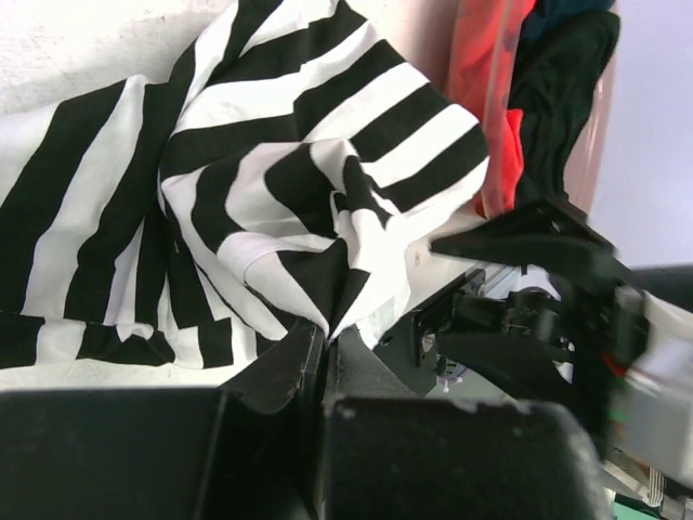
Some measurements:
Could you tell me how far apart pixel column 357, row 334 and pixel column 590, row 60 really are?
0.472 m
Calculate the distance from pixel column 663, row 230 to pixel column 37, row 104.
0.786 m
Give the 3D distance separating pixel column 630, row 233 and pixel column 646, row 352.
0.595 m
